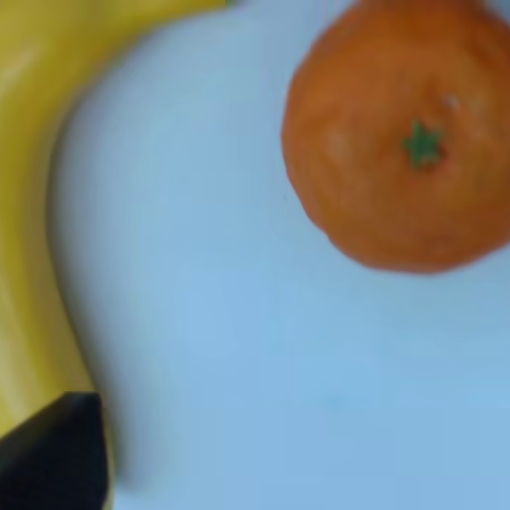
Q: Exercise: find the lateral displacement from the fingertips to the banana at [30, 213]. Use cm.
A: left: 9.7 centimeters
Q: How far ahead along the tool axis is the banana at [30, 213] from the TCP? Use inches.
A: 3.8 inches
